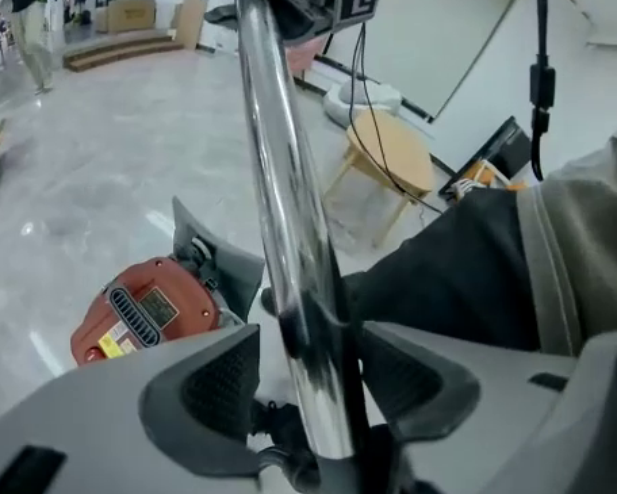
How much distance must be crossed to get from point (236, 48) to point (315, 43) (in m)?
1.208

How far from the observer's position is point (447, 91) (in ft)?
6.079

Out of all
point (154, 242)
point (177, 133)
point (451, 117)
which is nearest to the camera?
point (154, 242)

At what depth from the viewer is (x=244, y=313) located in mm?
508

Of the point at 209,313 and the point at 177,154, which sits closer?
the point at 209,313

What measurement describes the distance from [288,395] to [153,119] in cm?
176.2

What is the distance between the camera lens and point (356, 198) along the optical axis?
1324mm

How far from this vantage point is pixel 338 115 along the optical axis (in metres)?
1.859

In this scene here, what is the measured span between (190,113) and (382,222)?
1.618m

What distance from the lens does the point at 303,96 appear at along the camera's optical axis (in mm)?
2119

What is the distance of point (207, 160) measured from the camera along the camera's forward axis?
1041mm

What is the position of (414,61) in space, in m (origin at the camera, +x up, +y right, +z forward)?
(2.235, 1.323, 1.757)

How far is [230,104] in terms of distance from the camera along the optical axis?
146.7 cm

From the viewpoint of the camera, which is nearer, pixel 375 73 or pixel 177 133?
pixel 177 133

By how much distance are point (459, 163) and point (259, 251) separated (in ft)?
9.631

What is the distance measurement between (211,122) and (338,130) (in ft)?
3.988

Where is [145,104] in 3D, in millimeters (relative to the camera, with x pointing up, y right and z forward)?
(1077, -1274, 1107)

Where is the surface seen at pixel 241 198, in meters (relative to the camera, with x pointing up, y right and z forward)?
(0.244, -0.340, 0.987)

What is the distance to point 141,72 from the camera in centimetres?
135.2

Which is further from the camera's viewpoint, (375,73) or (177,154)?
(375,73)

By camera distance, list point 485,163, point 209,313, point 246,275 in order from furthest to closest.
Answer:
point 485,163, point 246,275, point 209,313

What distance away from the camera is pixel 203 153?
1.056m

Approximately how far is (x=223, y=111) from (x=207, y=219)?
112.2 cm
